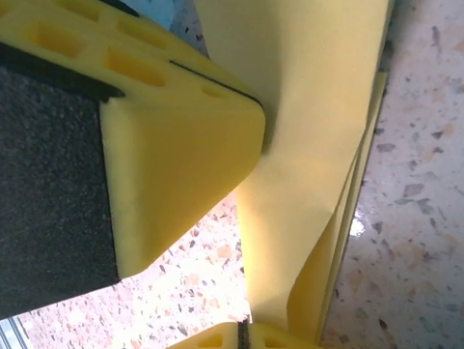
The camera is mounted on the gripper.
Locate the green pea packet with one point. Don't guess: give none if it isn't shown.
none
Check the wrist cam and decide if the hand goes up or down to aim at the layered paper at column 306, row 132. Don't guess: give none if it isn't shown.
up
